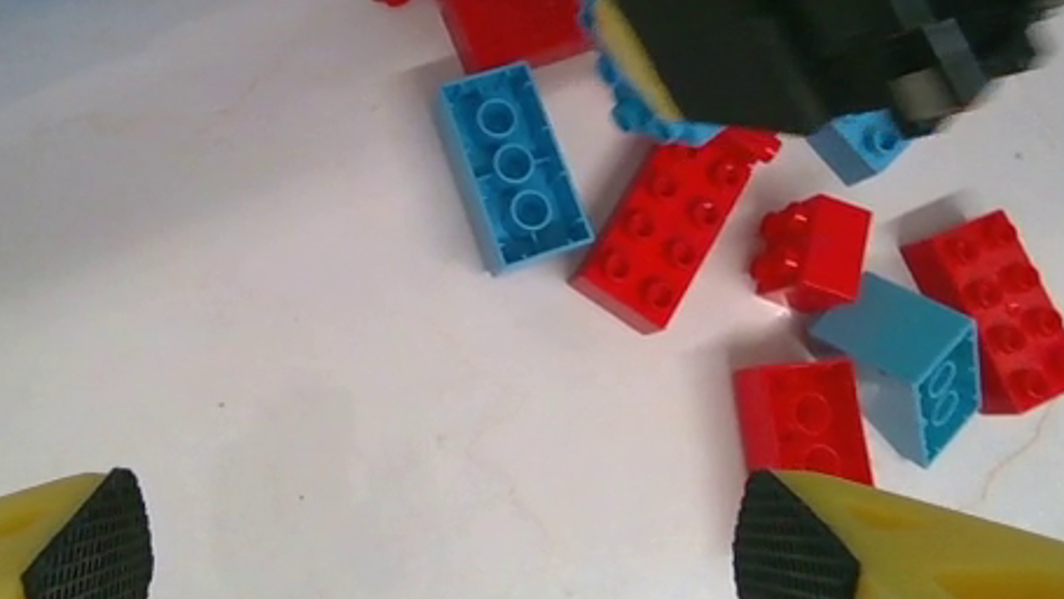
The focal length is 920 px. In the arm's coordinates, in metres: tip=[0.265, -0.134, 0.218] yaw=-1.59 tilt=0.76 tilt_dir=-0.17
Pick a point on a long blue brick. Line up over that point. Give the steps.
Long blue brick: pixel (510, 171)
Going straight down, the gripper lands at: (352, 479)
Error right in the image ≈ 0.049 m
Error up in the image ≈ 0.096 m
Image right, in the arm's axes = (cos(yaw), sin(yaw)) = (cos(-1.59), sin(-1.59)) = (-0.019, -1.000)
Image up, in the arm's axes = (-sin(yaw), cos(yaw)) = (1.000, -0.019)
Move = error right * image right + error up * image up = 0.049 * (-0.019, -1.000) + 0.096 * (1.000, -0.019) = (0.095, -0.051) m
Goal = tip + move = (0.265, -0.134) + (0.095, -0.051) = (0.360, -0.185) m
Length of the move = sqrt(0.095^2 + (-0.051)^2) = 0.108 m
Lined up already (within 0.02 m)? 0.108 >= 0.02, so no
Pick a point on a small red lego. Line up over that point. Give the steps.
Small red lego: pixel (973, 270)
Going straight down, the gripper lands at: (352, 479)
Error right in the image ≈ 0.210 m
Error up in the image ≈ 0.065 m
Image right, in the arm's axes = (cos(yaw), sin(yaw)) = (cos(-1.59), sin(-1.59)) = (-0.019, -1.000)
Image up, in the arm's axes = (-sin(yaw), cos(yaw)) = (1.000, -0.019)
Move = error right * image right + error up * image up = 0.210 * (-0.019, -1.000) + 0.065 * (1.000, -0.019) = (0.061, -0.211) m
Goal = tip + move = (0.265, -0.134) + (0.061, -0.211) = (0.326, -0.345) m
Length of the move = sqrt(0.061^2 + (-0.211)^2) = 0.220 m
Lined up already (within 0.02 m)? 0.220 >= 0.02, so no
